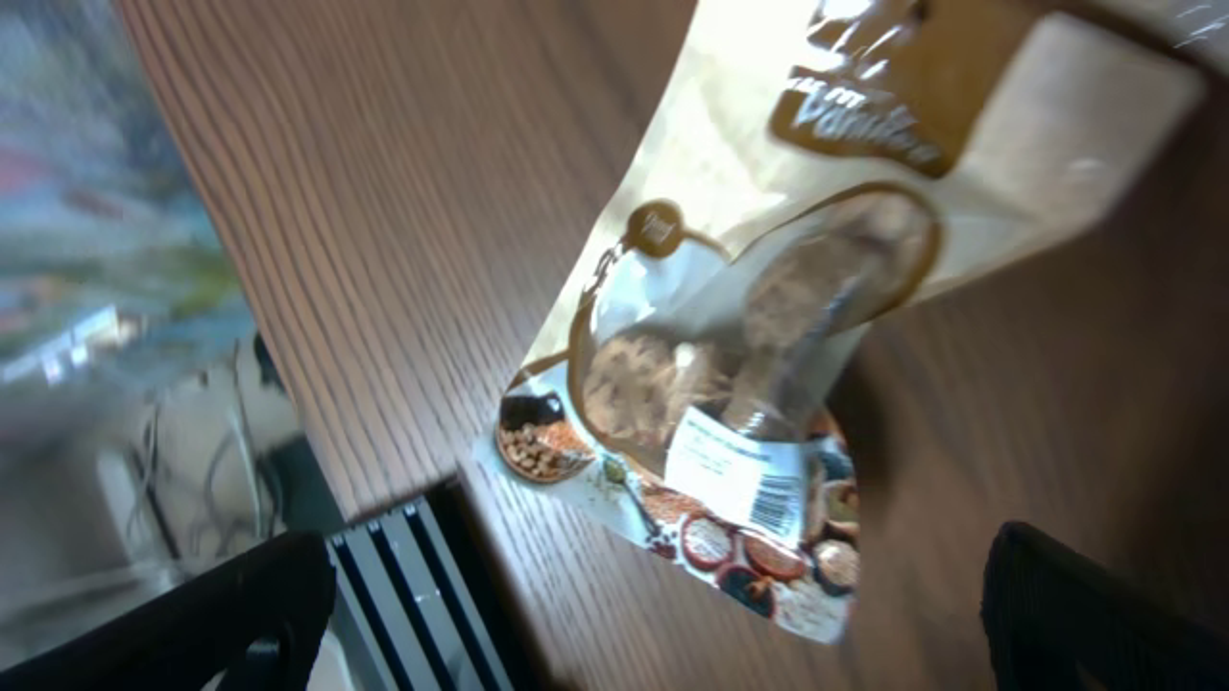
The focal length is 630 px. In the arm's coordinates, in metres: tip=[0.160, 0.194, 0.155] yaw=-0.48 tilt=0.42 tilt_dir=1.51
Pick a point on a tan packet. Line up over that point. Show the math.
Tan packet: pixel (893, 141)
Spot straight below the gripper: (678, 422)
Error right in the image ≈ 0.071 m
Error up in the image ≈ 0.098 m
Image right, in the arm's axes = (cos(yaw), sin(yaw)) = (cos(-0.48), sin(-0.48)) = (0.887, -0.462)
Image up, in the arm's axes = (-sin(yaw), cos(yaw)) = (0.462, 0.887)
Move = error right × image right + error up × image up = 0.071 × (0.887, -0.462) + 0.098 × (0.462, 0.887) = (0.108, 0.054) m
Target = tip + move = (0.160, 0.194) + (0.108, 0.054) = (0.268, 0.248) m
Length of the move = √(0.108² + 0.054²) = 0.121 m
Lined up before the move (within 0.02 m)? 0.121 ≥ 0.02, so no
